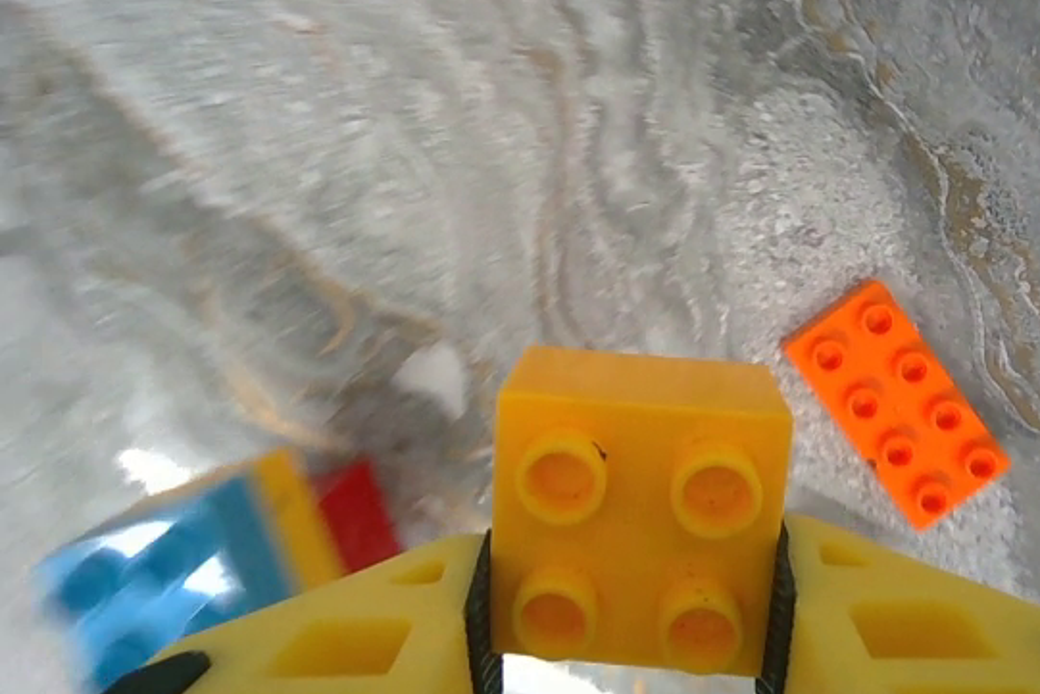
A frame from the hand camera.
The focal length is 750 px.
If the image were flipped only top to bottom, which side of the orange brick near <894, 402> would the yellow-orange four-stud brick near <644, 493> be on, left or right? left
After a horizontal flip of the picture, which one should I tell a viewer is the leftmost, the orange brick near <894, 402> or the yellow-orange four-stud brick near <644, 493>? the orange brick
